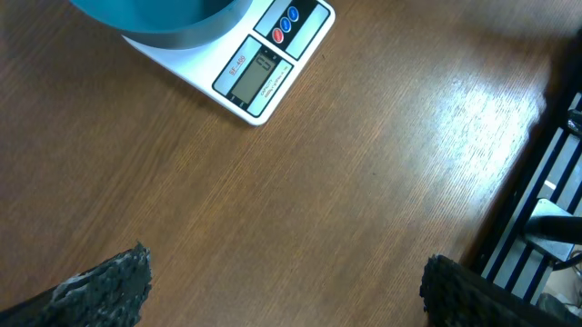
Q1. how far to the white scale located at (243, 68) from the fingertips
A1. Approx. 243 mm

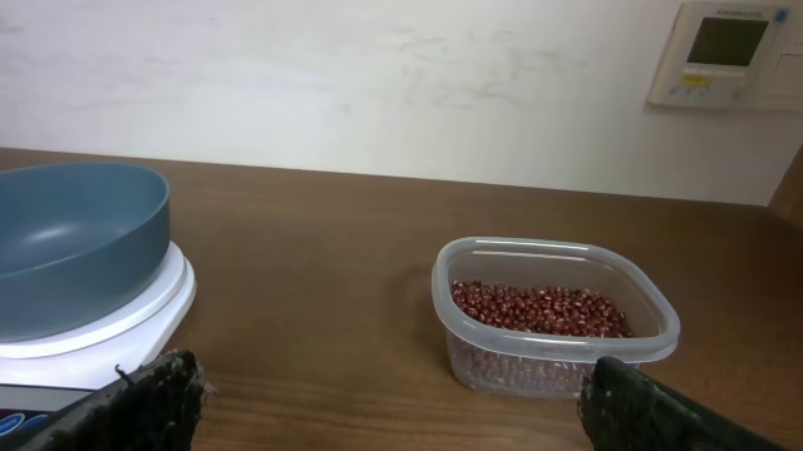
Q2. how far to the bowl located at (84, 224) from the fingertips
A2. Approx. 376 mm

